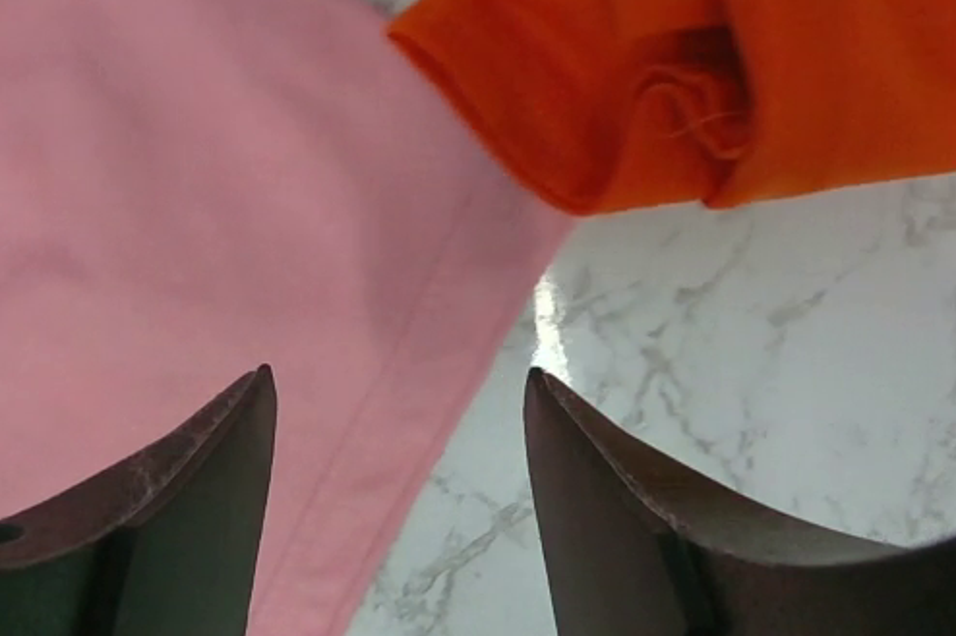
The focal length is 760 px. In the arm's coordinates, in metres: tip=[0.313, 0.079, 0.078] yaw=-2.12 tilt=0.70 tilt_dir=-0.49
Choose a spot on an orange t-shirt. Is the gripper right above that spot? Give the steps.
Orange t-shirt: pixel (740, 12)
Going straight down, the gripper lands at: (410, 322)
Offset right in the picture ≈ 0.063 m
Offset up in the picture ≈ 0.071 m
Picture right, in the arm's axes = (cos(yaw), sin(yaw)) = (cos(-2.12), sin(-2.12)) = (-0.522, -0.853)
Picture up, in the arm's axes = (-sin(yaw), cos(yaw)) = (0.853, -0.522)
Move = offset right × picture right + offset up × picture up = 0.063 × (-0.522, -0.853) + 0.071 × (0.853, -0.522) = (0.028, -0.091) m
Target = tip + move = (0.313, 0.079) + (0.028, -0.091) = (0.341, -0.012) m
Length of the move = √(0.028² + (-0.091)²) = 0.095 m
Lined up (within 0.02 m)? 0.095 ≥ 0.02, so no
